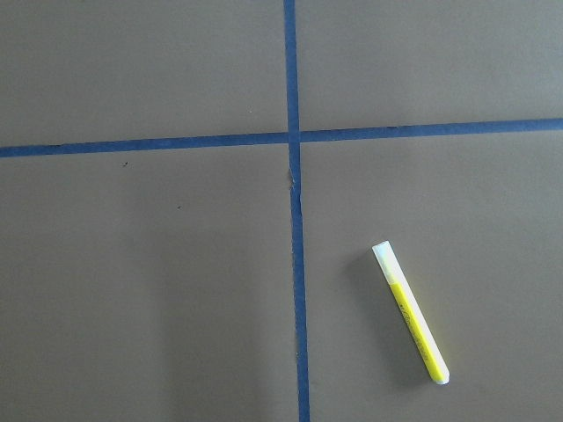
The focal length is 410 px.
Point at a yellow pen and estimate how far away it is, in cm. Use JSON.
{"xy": [409, 311], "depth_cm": 35.7}
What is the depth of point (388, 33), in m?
0.37
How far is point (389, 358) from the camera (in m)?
0.37
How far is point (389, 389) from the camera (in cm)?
36.8
